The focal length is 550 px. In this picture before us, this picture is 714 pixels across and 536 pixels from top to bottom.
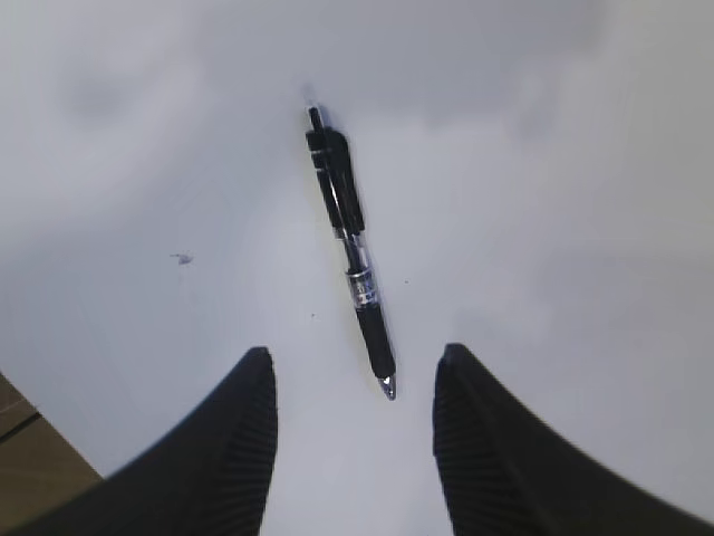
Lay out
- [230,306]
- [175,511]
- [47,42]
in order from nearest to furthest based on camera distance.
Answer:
[175,511] → [47,42] → [230,306]

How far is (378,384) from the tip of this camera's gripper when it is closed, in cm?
16.1

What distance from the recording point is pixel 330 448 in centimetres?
28.4

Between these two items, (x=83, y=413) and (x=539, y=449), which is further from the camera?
(x=83, y=413)

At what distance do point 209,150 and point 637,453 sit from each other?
28.7 centimetres

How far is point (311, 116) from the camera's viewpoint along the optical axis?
22.4 centimetres

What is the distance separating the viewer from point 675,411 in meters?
0.311

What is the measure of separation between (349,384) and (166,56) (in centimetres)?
17.0

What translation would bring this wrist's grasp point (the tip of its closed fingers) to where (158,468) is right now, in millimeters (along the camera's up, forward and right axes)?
(-4, -48, -25)

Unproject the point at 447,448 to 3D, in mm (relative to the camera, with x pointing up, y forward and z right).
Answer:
(-40, 108, 17)

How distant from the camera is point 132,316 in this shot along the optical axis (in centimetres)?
24.6

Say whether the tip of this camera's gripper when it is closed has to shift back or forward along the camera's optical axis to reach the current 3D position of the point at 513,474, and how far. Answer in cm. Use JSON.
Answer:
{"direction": "back", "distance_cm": 4.9}

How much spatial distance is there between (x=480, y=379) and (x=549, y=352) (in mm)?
203

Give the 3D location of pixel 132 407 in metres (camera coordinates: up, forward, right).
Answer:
(-0.076, 0.260, -0.107)

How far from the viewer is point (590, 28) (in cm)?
23.6

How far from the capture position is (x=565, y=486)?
0.069 m

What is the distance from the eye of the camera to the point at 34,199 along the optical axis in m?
0.224

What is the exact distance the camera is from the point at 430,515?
12.12 inches

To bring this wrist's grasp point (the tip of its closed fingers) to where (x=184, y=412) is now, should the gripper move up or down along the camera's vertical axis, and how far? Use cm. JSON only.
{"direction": "down", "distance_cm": 5.4}

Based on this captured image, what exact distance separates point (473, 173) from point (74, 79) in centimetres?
16.8

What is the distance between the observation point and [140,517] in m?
0.062

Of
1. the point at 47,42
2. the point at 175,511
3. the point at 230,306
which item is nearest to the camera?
the point at 175,511

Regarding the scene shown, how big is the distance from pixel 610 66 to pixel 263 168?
158 millimetres

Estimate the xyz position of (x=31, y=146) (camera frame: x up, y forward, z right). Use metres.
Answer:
(0.039, 0.218, -0.129)

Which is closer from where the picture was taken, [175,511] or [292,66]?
[175,511]

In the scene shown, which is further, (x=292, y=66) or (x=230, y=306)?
(x=230, y=306)

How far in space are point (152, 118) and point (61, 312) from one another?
0.094 meters
